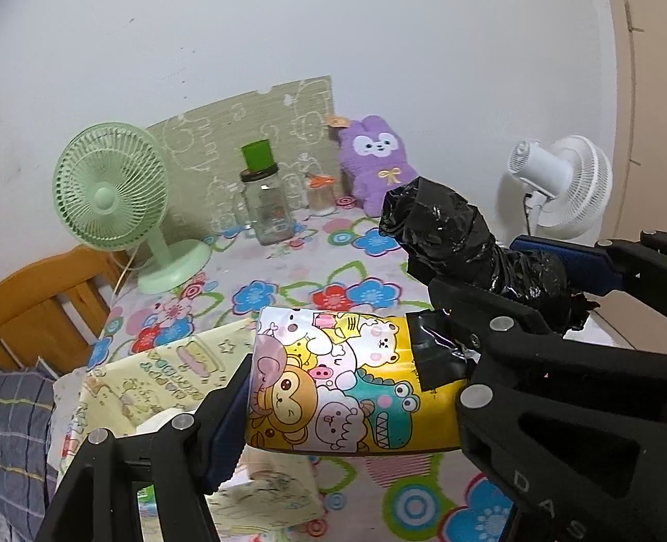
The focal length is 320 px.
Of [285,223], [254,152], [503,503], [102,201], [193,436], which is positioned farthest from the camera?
[285,223]

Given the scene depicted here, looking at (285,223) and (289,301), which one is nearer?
(289,301)

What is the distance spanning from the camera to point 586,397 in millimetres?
49

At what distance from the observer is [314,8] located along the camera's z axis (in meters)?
0.481

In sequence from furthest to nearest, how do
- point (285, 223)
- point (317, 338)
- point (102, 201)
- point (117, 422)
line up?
point (285, 223) > point (102, 201) > point (117, 422) > point (317, 338)

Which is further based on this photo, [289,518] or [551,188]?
[551,188]

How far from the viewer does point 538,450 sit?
0.040 meters

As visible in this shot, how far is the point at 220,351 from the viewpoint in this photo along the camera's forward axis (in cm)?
26.2

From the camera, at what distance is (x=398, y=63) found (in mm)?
580

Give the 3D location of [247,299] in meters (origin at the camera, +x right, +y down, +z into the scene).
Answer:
(-0.127, 0.042, 0.452)

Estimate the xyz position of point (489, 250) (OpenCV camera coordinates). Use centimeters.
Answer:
(5.8, -0.8, 10.7)

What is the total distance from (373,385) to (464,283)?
0.049 m

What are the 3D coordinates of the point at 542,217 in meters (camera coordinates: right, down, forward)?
(0.535, -0.143, 0.677)

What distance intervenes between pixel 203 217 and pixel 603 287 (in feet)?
2.327

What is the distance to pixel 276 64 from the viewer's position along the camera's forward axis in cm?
53.6

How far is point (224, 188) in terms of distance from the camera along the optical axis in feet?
2.115

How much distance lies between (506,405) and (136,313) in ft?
1.914

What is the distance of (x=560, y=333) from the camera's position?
0.100 m

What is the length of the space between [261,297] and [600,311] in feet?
4.776

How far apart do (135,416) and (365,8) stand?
79.6 cm

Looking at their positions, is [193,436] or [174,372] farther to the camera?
[174,372]

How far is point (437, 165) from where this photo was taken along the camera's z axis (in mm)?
731
